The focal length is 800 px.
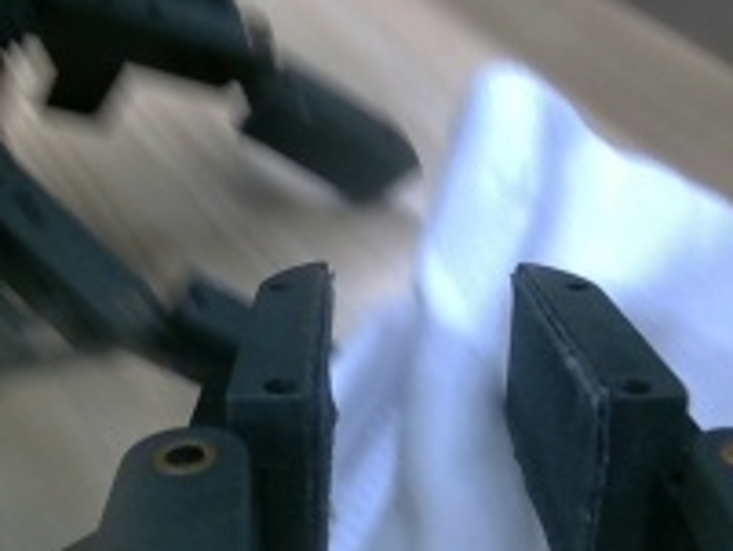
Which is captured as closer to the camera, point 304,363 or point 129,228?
point 304,363

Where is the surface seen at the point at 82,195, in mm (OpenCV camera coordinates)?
(-80, -23, 222)

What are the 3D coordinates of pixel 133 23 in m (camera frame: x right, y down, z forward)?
(-0.046, -0.049, 0.155)

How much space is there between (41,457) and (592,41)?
0.171 meters

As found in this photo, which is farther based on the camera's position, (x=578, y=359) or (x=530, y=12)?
(x=530, y=12)

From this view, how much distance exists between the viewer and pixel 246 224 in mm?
203

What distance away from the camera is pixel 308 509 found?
74 mm

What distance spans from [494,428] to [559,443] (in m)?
0.027

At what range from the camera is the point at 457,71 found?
0.702 feet

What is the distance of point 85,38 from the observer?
0.513 feet

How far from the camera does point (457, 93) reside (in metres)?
0.210

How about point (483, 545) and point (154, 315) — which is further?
point (154, 315)

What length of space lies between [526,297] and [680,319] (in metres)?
0.044

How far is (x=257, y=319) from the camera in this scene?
88 millimetres

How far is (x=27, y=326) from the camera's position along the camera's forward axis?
12.6 centimetres

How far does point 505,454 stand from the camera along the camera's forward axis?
10.9cm

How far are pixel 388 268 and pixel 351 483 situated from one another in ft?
0.230
